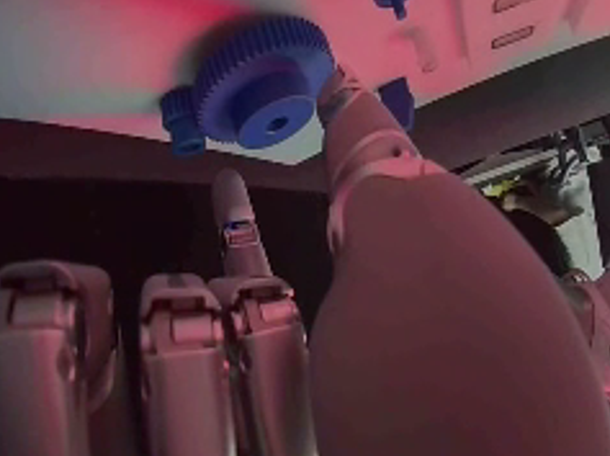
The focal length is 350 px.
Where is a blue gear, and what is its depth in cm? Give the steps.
Pixel: (261, 86)
Opposite edges: (204, 132), (323, 37)
Size in the image = sqrt((323 - 204)**2 + (132 - 37)**2) = 152 px
Real size ~ 5.7 cm
Depth = focal length * real size / size in the image = 350 * 5.7 / 152 = 13.1 cm
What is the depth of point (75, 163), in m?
0.184
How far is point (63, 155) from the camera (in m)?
0.168
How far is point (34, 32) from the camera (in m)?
0.076
